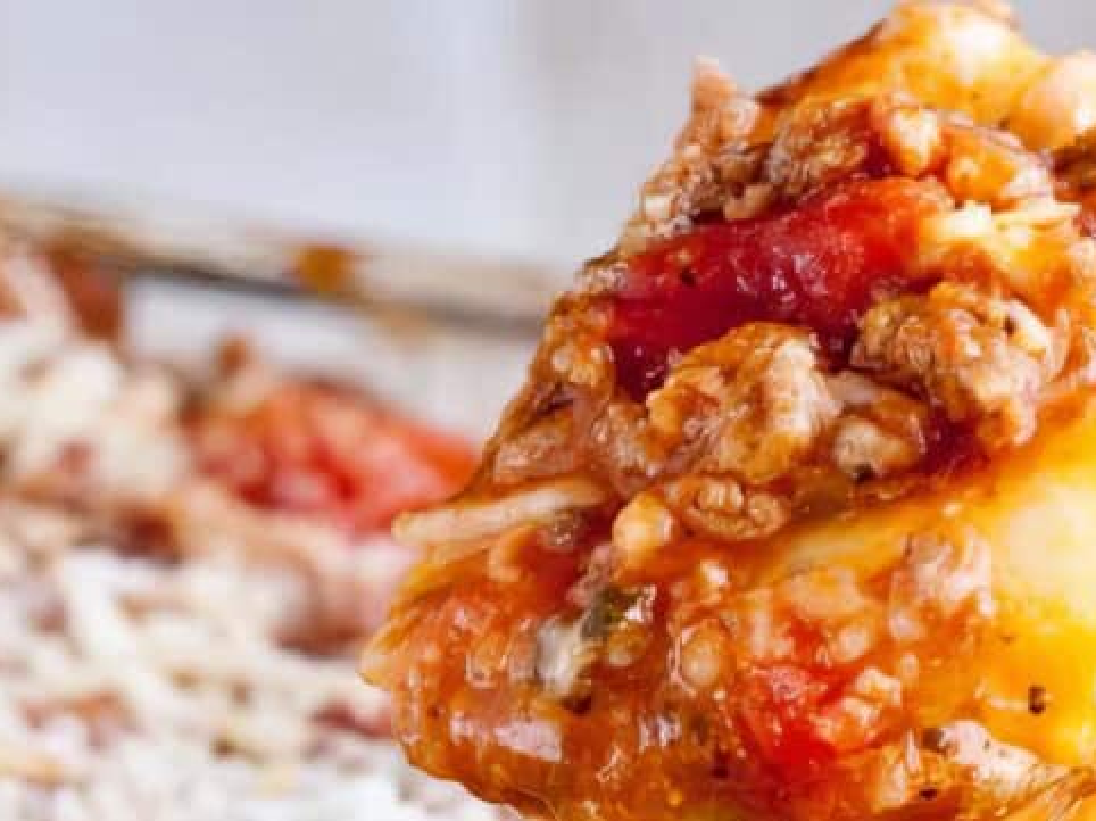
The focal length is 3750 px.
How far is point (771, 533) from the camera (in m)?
0.21
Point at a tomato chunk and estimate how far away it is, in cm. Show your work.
Position in the image: (769, 274)
Edge pixels: (608, 335), (942, 203)
Size in pixels = sqrt((942 - 608)^2 + (335 - 203)^2) = 359 px
Physical size ≈ 2.1 cm
Distance from the camera = focal length * physical size / size in pixels = 3750 * 2.1 / 359 = 21.9 cm
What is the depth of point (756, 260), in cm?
21.9
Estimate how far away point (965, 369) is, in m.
0.21
